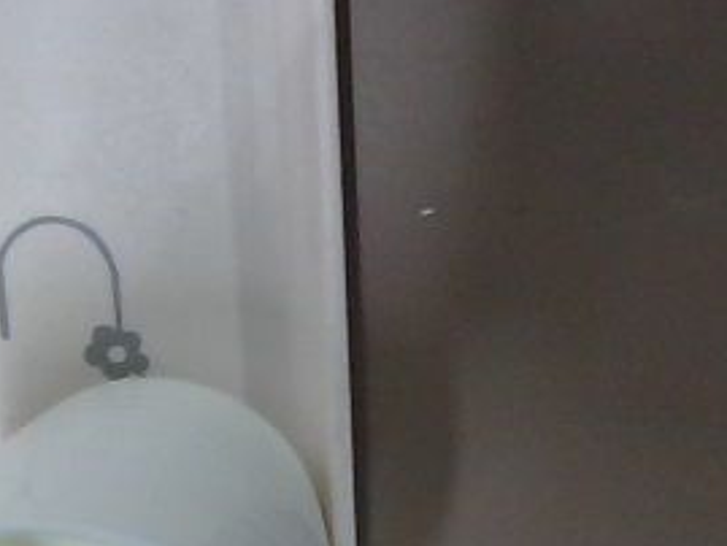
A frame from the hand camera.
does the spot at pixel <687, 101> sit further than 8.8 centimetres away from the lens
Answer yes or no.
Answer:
Yes
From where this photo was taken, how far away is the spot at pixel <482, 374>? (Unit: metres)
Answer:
0.218 metres
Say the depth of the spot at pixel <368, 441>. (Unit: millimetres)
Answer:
221 millimetres
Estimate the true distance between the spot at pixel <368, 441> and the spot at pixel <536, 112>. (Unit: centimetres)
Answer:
6.4 centimetres
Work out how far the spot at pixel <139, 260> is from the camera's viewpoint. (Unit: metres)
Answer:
0.212 metres
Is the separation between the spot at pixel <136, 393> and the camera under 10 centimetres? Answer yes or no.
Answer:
No
